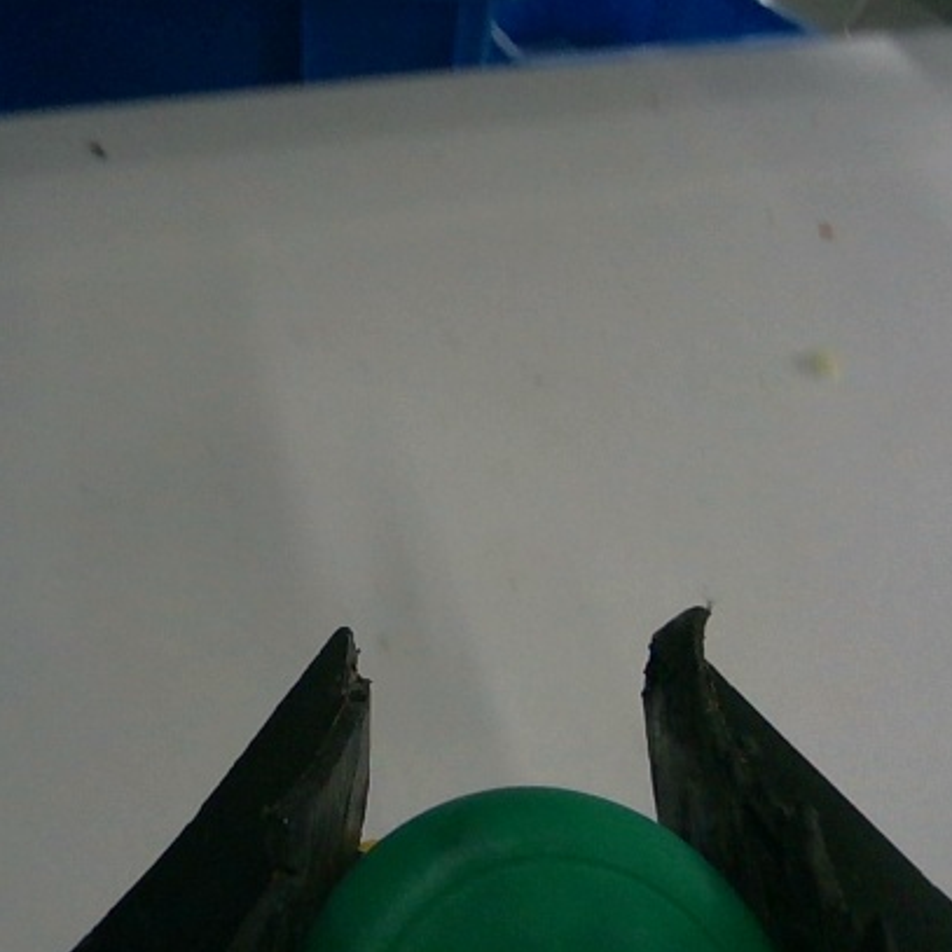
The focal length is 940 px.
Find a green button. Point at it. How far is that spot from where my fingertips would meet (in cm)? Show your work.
Where the fingertips would meet: pixel (506, 653), depth: about 10.1 cm
Green button: pixel (513, 887), depth: about 6.7 cm
Forward = object depth - fingertip depth = 6.7 - 10.1 = -3.4 cm
Right of the fingertips: about -0.3 cm
Down from the fingertips: about 0.9 cm
Total distance = sqrt(forward^2 + right^2 + down^2) = sqrt((-3.4)^2 + (-0.3)^2 + 0.9^2) = 3.5 cm
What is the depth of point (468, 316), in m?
0.272
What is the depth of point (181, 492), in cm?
22.9
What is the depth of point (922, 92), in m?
0.366
